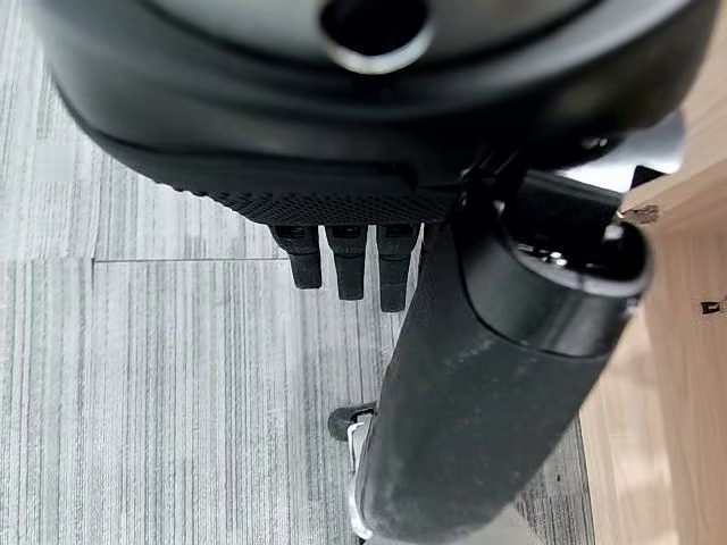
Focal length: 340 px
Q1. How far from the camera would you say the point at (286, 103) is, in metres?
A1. Approximately 0.051 m.

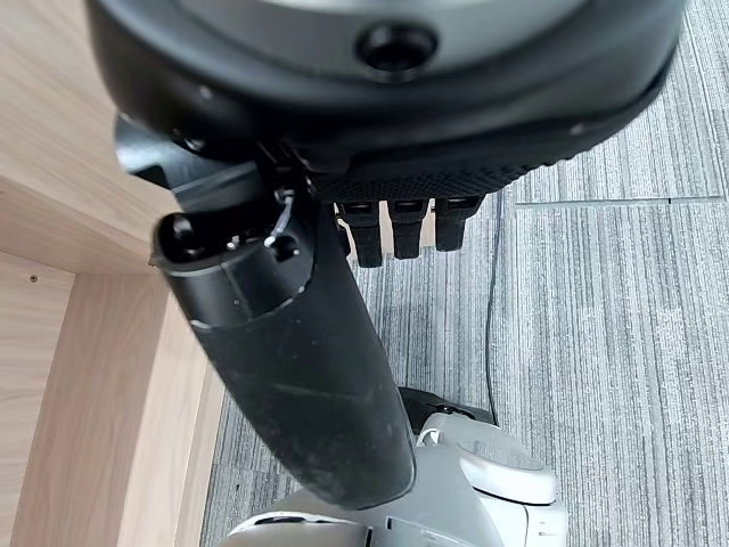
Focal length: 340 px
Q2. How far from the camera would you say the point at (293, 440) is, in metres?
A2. Approximately 0.079 m.

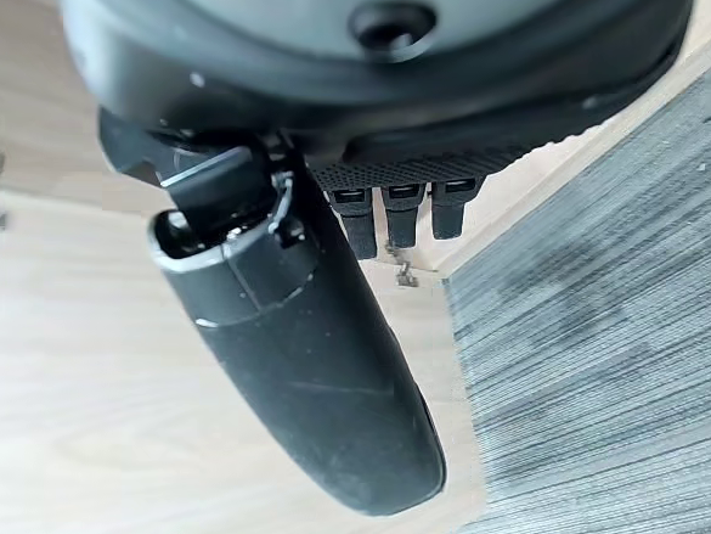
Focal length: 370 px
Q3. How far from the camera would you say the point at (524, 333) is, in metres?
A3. Approximately 0.640 m.

